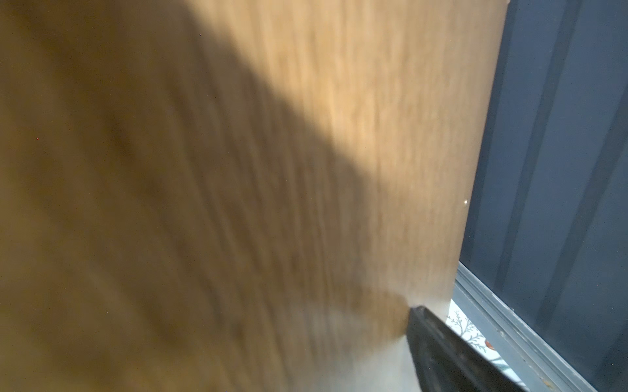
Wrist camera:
I'm trying to figure out if the point at (519, 19) or the point at (514, 231) is closer to the camera. Which?
Answer: point at (519, 19)
Given the point at (464, 264) and the point at (559, 26), return the one closer to the camera.
Answer: point at (559, 26)
What is the distance between the camera and the point at (551, 283)? (in m)
Answer: 0.249
The point at (529, 41) — depth? (in m)
Answer: 0.228
